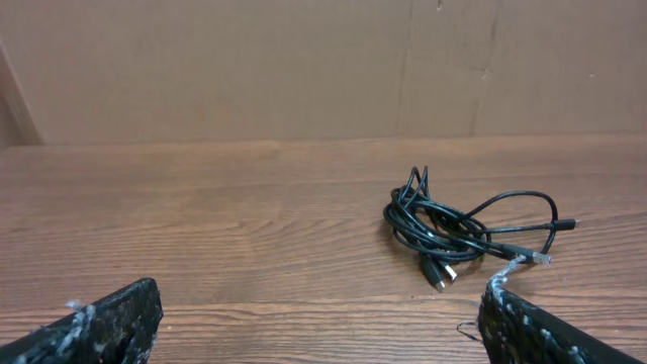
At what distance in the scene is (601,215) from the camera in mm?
403

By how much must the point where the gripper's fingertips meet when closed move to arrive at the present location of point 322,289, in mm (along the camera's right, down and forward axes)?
(0, 67, 215)

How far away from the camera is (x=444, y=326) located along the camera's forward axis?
27.6cm

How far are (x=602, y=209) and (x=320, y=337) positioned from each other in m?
0.396

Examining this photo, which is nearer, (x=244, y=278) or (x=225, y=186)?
(x=244, y=278)

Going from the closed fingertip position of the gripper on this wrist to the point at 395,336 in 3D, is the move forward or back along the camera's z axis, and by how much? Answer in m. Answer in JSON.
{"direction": "forward", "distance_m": 0.173}

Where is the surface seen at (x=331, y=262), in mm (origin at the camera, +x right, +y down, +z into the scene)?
(7, 83, 342)

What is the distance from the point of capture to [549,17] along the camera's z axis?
1.753 feet

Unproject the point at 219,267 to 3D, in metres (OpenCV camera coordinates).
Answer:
(-0.107, 0.087, 0.337)

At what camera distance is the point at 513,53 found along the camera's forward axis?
0.559 meters

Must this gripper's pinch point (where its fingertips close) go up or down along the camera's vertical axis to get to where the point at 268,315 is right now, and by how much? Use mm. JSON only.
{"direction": "down", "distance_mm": 83}

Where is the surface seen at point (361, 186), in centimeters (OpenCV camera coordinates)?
(5.3, 0.5, 46.9)

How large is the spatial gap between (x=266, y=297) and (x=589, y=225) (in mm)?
382

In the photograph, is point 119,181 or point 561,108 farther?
point 561,108

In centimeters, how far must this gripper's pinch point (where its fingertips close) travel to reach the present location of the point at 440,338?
21.7

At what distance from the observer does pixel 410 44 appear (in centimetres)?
54.7

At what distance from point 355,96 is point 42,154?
0.565m

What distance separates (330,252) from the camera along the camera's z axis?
35.4 cm

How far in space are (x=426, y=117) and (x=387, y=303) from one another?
41.0 centimetres

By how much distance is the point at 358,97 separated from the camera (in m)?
0.587

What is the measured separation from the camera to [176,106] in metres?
0.583

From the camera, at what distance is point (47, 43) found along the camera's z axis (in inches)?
20.79

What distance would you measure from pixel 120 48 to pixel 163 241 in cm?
36.2

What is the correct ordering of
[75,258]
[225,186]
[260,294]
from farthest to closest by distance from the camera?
[225,186]
[75,258]
[260,294]

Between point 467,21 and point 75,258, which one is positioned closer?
point 75,258

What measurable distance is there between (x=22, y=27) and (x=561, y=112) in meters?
0.936

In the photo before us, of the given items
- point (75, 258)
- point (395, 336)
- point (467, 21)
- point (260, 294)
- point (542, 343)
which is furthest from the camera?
point (467, 21)
